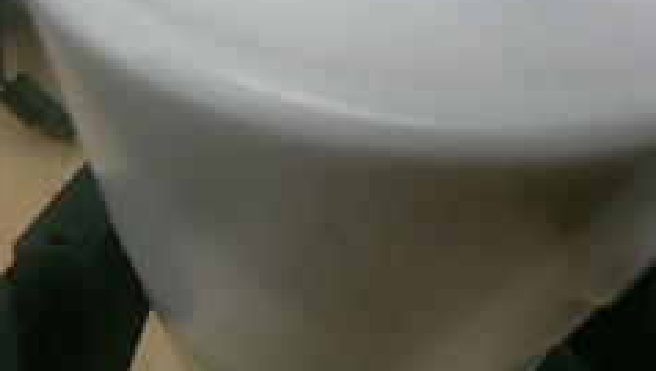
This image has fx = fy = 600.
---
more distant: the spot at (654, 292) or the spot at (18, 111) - The spot at (18, 111).
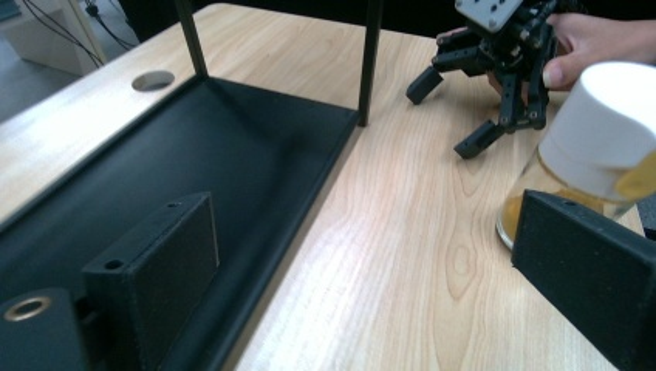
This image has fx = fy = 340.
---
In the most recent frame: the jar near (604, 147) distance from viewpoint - 17.1cm.
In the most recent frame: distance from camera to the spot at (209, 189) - 28.3cm.
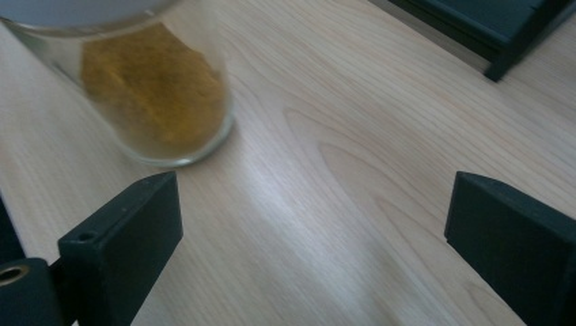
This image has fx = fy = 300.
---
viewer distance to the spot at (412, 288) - 11.3cm.
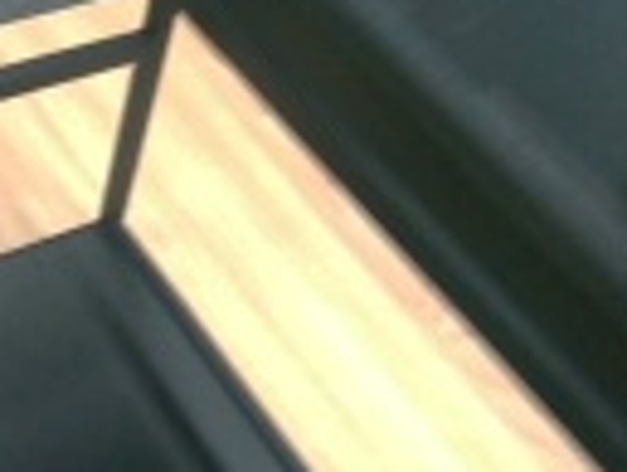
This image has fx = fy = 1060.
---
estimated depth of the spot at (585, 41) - 19.7cm.
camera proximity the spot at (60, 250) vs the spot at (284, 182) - The spot at (60, 250).
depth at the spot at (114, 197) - 52.8cm.
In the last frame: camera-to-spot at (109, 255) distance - 53.0cm.
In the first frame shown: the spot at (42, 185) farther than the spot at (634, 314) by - 21.9cm.
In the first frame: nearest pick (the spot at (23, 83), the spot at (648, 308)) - The spot at (648, 308).
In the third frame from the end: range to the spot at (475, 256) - 25.6cm.
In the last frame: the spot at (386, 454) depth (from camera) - 50.6cm.
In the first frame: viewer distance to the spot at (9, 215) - 28.9cm.
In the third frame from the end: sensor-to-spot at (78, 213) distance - 25.7cm.
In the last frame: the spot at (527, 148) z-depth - 17.1cm.
